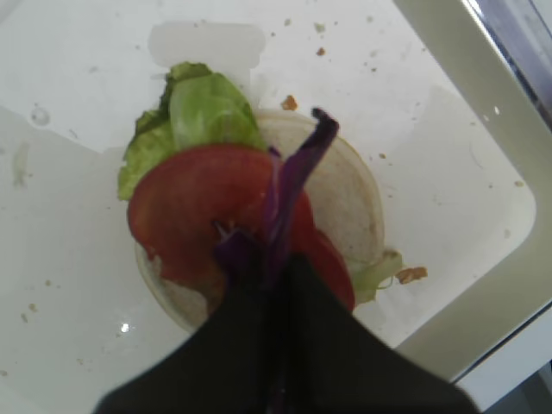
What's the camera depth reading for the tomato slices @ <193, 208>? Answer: 5.2 in
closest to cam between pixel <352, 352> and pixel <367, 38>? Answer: pixel <352, 352>
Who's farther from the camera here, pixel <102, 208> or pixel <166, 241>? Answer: pixel <102, 208>
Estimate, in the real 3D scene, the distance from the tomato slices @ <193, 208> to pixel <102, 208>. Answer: 1.8 in
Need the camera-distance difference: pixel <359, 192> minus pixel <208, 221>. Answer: 1.0 in
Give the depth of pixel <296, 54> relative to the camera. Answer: 5.9 in
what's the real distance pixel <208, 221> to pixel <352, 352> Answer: 2.9 in
